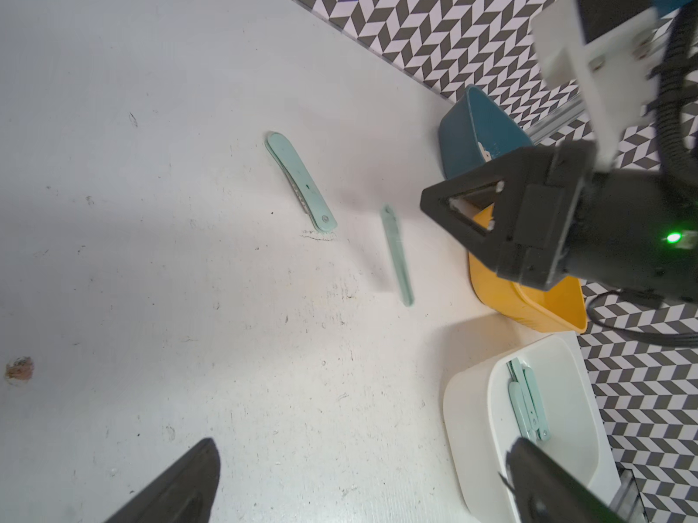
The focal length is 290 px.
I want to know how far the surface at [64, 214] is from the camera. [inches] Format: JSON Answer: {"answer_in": 7.1}
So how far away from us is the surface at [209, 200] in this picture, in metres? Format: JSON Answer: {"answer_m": 0.236}
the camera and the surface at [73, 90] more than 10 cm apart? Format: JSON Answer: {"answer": true}
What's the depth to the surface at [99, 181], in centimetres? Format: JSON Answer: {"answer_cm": 19.6}
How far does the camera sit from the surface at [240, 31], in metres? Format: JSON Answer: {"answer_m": 0.316}
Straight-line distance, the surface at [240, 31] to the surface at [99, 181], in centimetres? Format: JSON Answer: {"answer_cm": 21.5}
